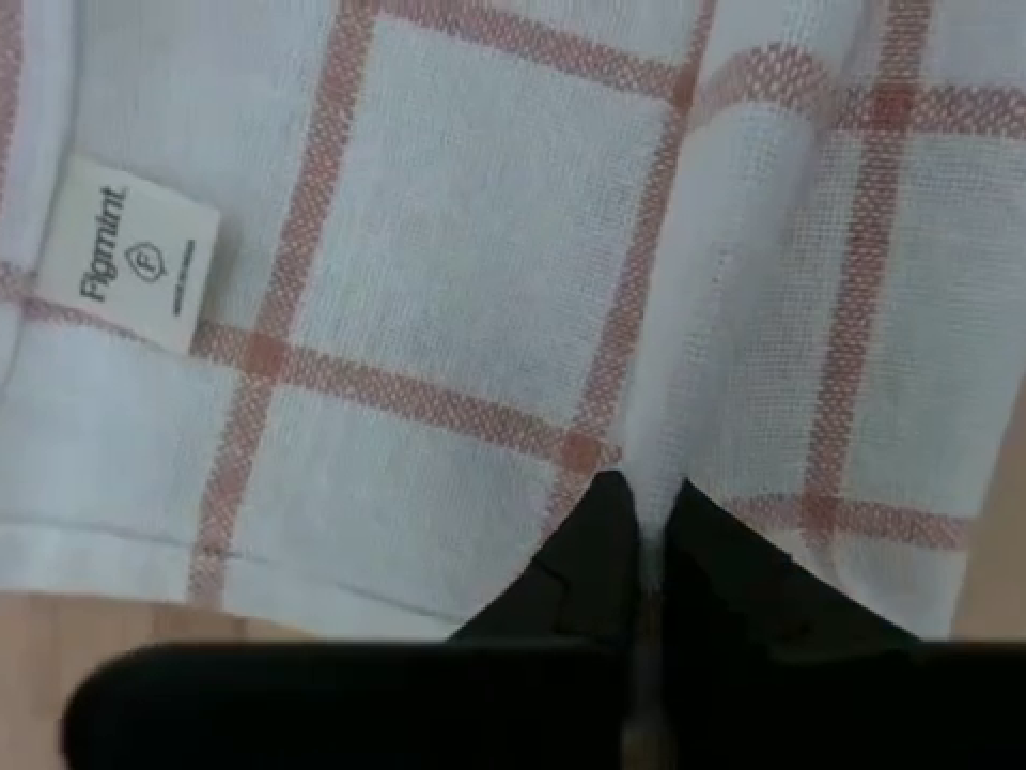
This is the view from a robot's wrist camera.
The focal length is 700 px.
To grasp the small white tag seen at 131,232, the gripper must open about 28 mm.
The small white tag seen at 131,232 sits 117 mm from the camera.
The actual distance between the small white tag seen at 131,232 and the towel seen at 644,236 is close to 88 mm.
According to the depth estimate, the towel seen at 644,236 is 120 mm from the camera.
